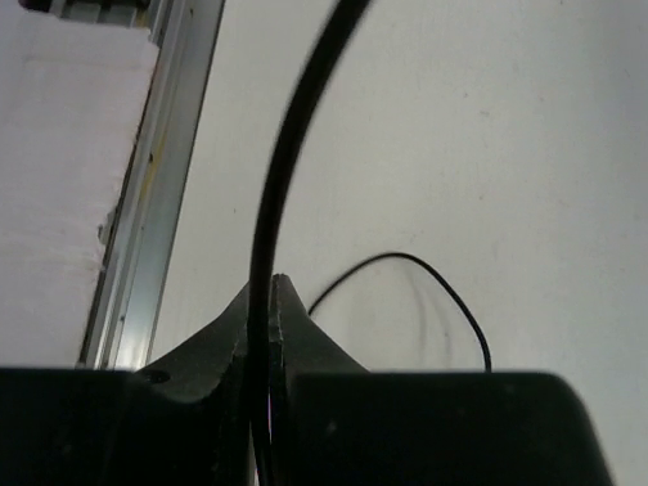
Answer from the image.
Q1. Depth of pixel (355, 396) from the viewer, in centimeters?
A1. 3.5 centimeters

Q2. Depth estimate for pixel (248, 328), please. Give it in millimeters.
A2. 101 millimeters

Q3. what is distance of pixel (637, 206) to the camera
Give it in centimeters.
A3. 35.0 centimeters

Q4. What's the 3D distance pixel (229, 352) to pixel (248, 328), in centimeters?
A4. 1.3 centimeters

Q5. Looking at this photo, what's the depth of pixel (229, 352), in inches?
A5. 3.5 inches

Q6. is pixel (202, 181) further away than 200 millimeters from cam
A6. Yep

